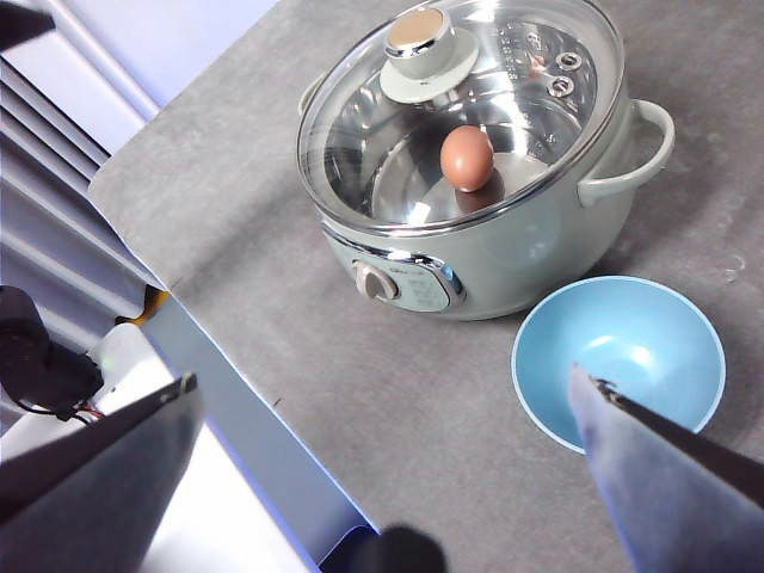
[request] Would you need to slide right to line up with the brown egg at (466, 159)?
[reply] yep
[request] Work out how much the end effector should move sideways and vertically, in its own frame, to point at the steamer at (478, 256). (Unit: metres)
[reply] It's 0.056 m right and 0.035 m down in the gripper's frame.
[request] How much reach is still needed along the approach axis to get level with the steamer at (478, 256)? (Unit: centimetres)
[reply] The steamer at (478, 256): 21.3 cm.
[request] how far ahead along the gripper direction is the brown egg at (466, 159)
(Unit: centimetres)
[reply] I'd say 30.8 cm.
